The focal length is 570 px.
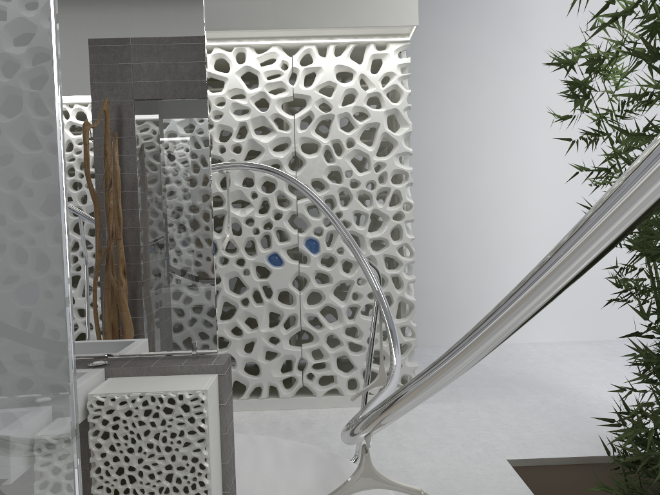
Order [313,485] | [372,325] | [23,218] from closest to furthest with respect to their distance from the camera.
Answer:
[23,218] < [313,485] < [372,325]

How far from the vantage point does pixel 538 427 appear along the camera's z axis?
435 centimetres

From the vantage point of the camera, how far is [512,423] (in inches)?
176

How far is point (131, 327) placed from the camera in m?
2.64

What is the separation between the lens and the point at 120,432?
7.44 ft

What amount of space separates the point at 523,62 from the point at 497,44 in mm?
400

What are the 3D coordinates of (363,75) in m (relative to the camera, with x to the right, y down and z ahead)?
(0.29, -1.46, 4.84)

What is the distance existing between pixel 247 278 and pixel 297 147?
1.19 m

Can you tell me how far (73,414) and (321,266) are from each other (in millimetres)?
3947

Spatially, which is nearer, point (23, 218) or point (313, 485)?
point (23, 218)

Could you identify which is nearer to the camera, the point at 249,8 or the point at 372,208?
the point at 249,8

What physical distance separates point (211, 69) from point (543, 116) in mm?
4336

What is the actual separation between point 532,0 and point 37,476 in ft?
25.2

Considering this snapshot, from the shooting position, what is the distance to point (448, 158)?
714 centimetres

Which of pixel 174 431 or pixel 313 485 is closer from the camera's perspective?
pixel 174 431

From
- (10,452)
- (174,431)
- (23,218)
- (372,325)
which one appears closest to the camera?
(10,452)

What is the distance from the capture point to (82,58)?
2.58 metres

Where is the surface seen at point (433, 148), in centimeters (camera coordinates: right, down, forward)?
(129, -123, 713)

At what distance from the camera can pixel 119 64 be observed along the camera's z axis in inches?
102

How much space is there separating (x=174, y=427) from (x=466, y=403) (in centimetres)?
330

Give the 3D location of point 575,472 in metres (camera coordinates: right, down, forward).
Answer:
(1.58, 1.45, 3.68)

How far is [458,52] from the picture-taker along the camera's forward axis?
7.09 meters

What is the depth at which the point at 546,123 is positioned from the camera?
23.4 ft
